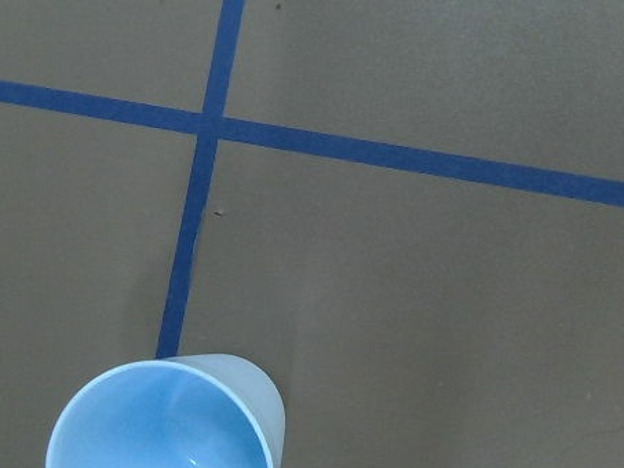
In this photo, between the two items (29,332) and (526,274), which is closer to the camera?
(526,274)

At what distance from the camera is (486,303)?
0.271 meters

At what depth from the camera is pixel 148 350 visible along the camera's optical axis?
0.287 m

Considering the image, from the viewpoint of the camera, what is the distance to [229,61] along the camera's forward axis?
0.942 feet

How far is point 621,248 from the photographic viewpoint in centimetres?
26.5

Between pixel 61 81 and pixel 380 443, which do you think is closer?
pixel 380 443

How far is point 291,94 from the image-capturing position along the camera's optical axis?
28.3cm

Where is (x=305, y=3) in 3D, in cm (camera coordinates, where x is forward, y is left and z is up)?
(28.4, 0.3, 10.1)

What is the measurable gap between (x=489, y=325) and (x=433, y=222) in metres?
0.050

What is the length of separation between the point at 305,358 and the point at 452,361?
0.209ft

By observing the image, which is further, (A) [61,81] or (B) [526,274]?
(A) [61,81]

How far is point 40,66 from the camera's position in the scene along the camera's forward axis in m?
0.298

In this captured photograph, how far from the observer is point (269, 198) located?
0.283 metres

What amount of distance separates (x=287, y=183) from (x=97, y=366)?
0.400 ft

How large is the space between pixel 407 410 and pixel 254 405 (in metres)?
0.089

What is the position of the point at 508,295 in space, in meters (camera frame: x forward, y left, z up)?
(0.270, -0.083, -0.026)

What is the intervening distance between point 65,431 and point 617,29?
0.264 m

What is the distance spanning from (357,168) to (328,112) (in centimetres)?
2.8

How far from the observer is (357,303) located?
277 millimetres

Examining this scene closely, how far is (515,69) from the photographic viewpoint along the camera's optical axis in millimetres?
273

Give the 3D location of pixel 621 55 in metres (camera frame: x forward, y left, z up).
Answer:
(0.268, -0.128, 0.073)
